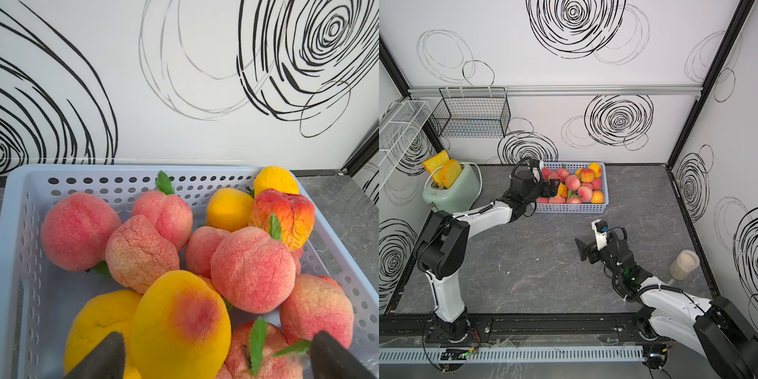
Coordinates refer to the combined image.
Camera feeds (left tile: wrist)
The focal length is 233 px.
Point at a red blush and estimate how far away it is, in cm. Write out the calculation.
Pixel: (199, 315)
Opposite edges: (174, 306), (216, 326)
Size in pixels = √((216 - 174)² + (326 - 306)²) = 47 px
Actual size ≈ 2.9 cm
Distance from the camera = focal length · actual size / size in pixels = 233 · 2.9 / 47 = 14.4 cm
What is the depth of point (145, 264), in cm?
19.2
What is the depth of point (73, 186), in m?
0.23
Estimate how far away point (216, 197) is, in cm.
30.6
